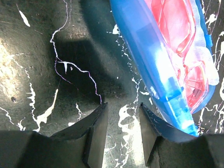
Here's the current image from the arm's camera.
Distance from the fingertips to the sunglasses at (175,27): 85 mm.
The lateral offset of the case at (156,70) from the gripper fingertips is 18 mm right.
Looking down the gripper's axis, the fingertips are behind the pale cloth at (206,66) by 28 mm.
The camera's distance to the case at (156,70) comes out to 78 mm.
